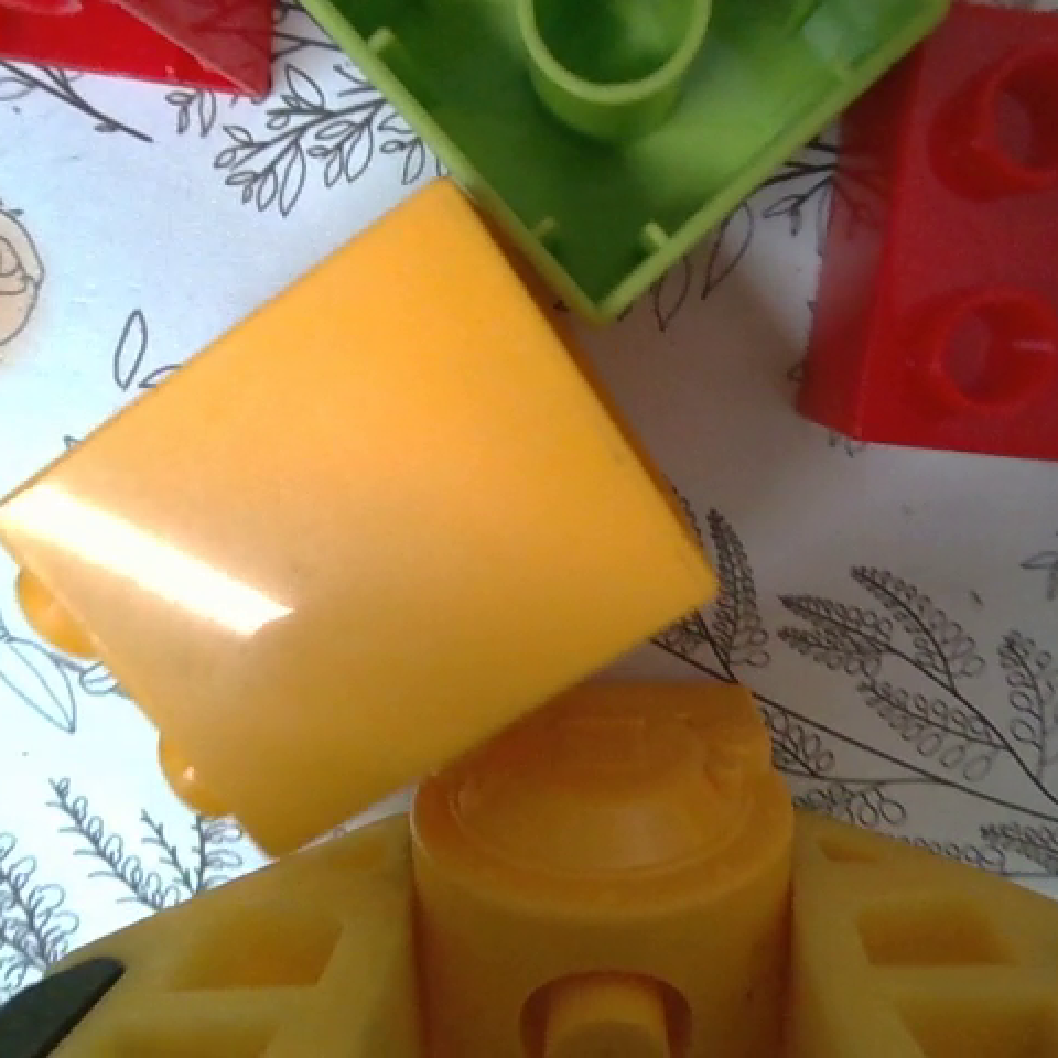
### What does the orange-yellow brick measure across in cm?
about 4 cm

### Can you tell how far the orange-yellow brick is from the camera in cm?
about 5 cm

